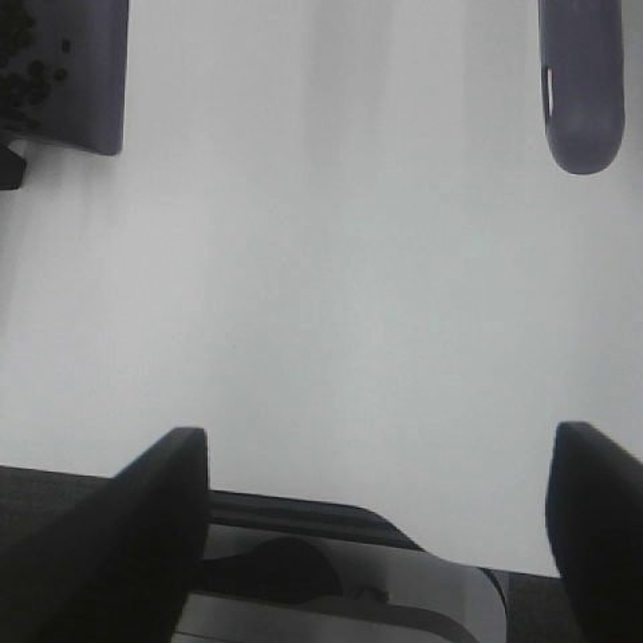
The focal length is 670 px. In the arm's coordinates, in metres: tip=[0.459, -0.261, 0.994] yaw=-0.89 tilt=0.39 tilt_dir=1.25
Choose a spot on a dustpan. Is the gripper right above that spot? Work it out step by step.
Dustpan: pixel (47, 67)
Where the gripper would land: (464, 338)
Error right in the image ≈ -0.279 m
Error up in the image ≈ 0.169 m
Image right, in the arm's axes = (cos(yaw), sin(yaw)) = (cos(-0.89), sin(-0.89)) = (0.629, -0.777)
Image up, in the arm's axes = (-sin(yaw), cos(yaw)) = (0.777, 0.629)
Move = error right × image right + error up × image up = -0.279 × (0.629, -0.777) + 0.169 × (0.777, 0.629) = (-0.044, 0.323) m
Target = tip + move = (0.459, -0.261) + (-0.044, 0.323) = (0.415, 0.062) m
Length of the move = √((-0.044)² + 0.323²) = 0.326 m
Lined up (within 0.02 m)? 0.326 ≥ 0.02, so no
